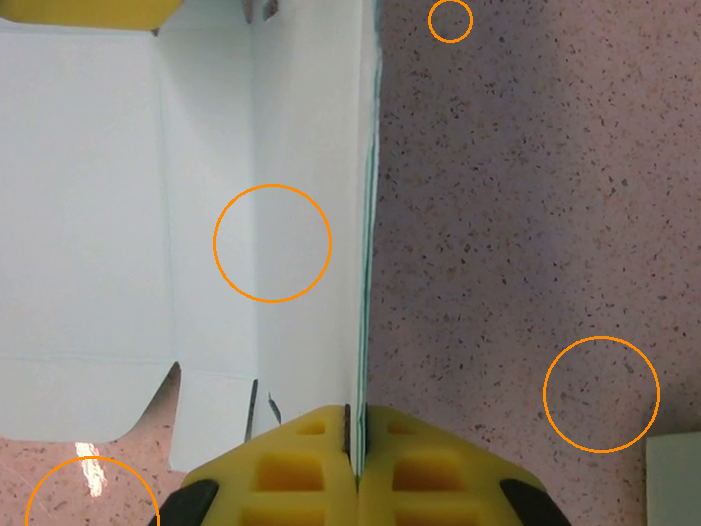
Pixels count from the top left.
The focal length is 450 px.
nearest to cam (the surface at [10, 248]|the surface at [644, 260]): surface at [10, 248]
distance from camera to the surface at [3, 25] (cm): 20
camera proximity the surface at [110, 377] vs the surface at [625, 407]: surface at [110, 377]
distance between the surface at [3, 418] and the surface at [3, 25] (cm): 18
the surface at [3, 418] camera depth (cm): 21
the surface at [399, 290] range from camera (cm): 24
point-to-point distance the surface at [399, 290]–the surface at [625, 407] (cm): 15
